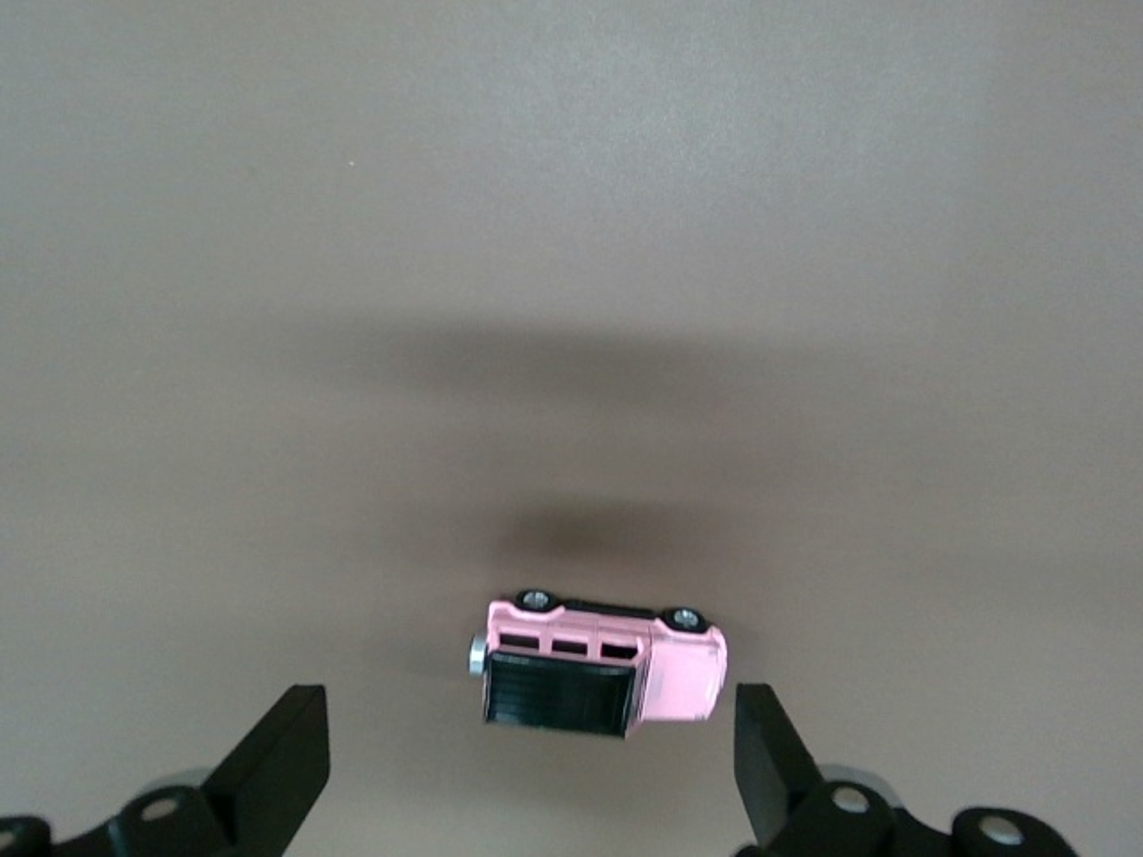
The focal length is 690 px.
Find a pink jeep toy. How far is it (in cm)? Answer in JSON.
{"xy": [565, 665], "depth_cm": 32.8}
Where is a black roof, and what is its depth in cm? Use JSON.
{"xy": [533, 691], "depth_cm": 33.3}
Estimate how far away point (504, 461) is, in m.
0.350
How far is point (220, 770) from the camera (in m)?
0.115
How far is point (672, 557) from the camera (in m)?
0.362
